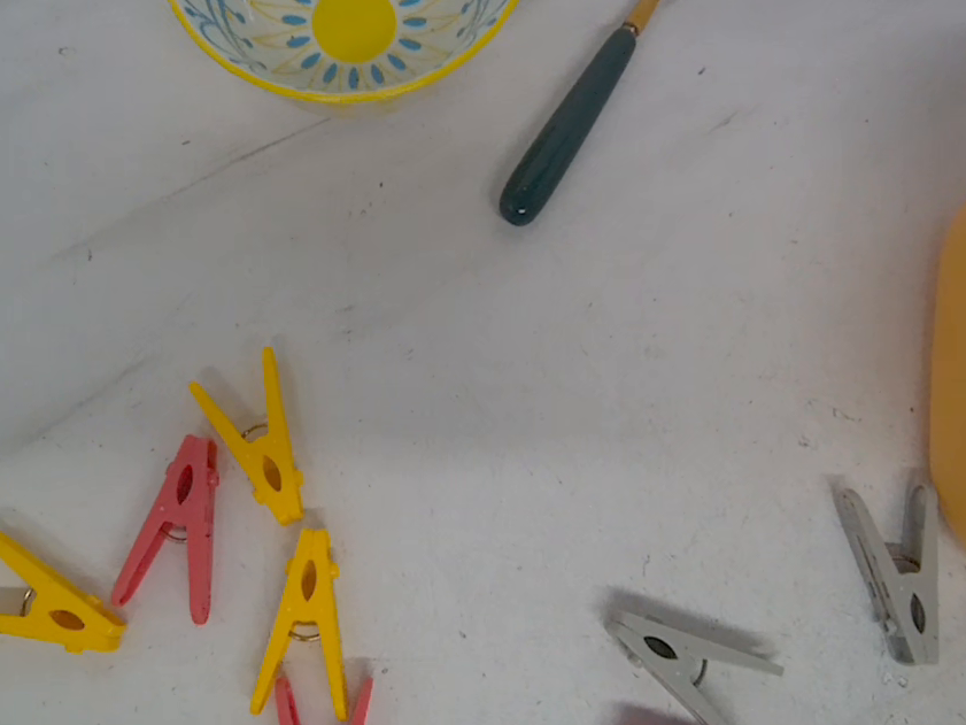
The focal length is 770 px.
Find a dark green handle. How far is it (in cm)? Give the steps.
Location: (577, 113)
Opposite edges: (507, 221), (633, 31)
Apparent span = √((633 - 507)² + (221 - 31)²) = 228 px
Actual span ≈ 8.5 cm
Distance from the camera = focal length × actual span / apparent span = 770 × 8.5 / 228 = 28.7 cm
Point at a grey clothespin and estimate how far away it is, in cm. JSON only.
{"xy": [898, 568], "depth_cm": 25.6}
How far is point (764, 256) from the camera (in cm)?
28.2
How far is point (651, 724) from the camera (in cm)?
25.0
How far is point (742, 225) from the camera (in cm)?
28.4
